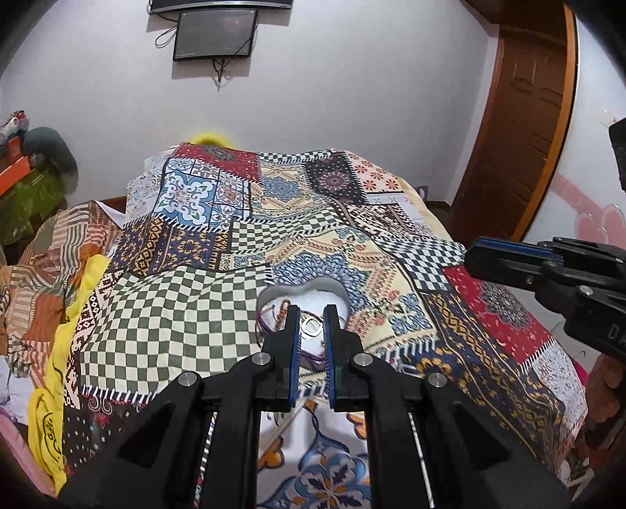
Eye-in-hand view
For this image, determine the depth of the surface at (x=119, y=150). I need it in centimetres. Tell me briefly.

The camera is separated from the surface at (x=119, y=150) by 91.8 cm.

For this image, determine the depth of the surface at (x=367, y=125). I need it in centimetres. Tell me briefly.

The camera is separated from the surface at (x=367, y=125) by 136.1 cm.

For this image, determine the depth of the surface at (x=160, y=126). I need it in centimetres. Tell me briefly.

The camera is separated from the surface at (x=160, y=126) by 95.6 cm.

For this image, determine the depth of the surface at (x=249, y=334). I need it in centimetres. Tell me briefly.

The camera is separated from the surface at (x=249, y=334) by 24.1 cm.

For this image, determine the depth of the surface at (x=227, y=300). I need it in centimetres. Tell me briefly.

The camera is separated from the surface at (x=227, y=300) by 26.8 cm.

